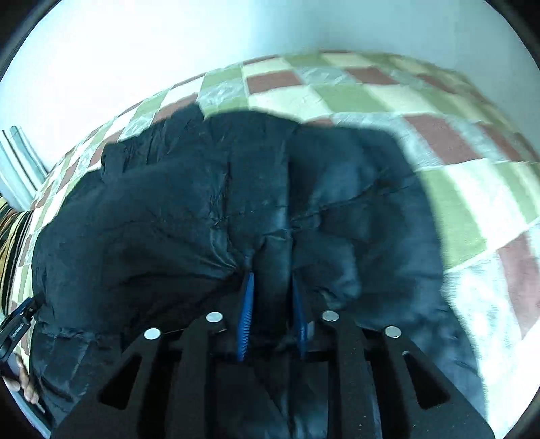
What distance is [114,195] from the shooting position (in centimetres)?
17.1

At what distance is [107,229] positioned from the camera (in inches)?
5.91

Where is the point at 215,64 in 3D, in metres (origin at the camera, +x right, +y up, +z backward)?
(-0.163, 0.454, -0.435)

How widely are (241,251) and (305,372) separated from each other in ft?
0.274

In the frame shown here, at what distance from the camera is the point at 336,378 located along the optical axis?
0.047 metres

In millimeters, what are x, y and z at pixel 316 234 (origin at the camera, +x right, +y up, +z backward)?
(28, -6, -135)

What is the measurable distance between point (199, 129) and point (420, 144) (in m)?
0.269

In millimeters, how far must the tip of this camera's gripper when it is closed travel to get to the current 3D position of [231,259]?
32

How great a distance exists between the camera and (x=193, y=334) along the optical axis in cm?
6.4

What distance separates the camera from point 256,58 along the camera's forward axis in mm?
431

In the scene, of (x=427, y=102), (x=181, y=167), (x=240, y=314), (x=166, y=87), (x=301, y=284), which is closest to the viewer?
(x=240, y=314)

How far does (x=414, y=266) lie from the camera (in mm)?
108

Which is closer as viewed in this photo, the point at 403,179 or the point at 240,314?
the point at 240,314

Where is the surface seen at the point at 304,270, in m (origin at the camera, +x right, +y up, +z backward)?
(0.019, -0.027, -0.124)

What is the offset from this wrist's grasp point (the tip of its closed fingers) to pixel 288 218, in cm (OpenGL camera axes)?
(0.9, 4.2, -0.8)

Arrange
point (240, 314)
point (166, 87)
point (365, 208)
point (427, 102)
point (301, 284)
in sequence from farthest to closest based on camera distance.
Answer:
point (166, 87) → point (427, 102) → point (365, 208) → point (301, 284) → point (240, 314)

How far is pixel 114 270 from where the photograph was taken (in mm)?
127

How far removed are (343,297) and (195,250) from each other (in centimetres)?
10.1

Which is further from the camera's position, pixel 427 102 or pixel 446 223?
pixel 427 102

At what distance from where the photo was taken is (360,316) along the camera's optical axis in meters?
0.105

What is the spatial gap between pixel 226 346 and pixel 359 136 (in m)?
0.181

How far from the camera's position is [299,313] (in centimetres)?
8.1

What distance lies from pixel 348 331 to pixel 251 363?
59mm

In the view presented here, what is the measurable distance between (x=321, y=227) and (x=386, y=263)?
0.051 metres

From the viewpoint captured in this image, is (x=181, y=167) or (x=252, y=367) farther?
(x=181, y=167)

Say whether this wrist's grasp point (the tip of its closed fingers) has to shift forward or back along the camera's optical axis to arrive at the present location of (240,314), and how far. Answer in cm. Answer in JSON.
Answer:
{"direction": "back", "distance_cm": 5.0}

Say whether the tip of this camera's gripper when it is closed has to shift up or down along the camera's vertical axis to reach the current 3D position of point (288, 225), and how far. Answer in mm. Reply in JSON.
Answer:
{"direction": "up", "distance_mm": 37}
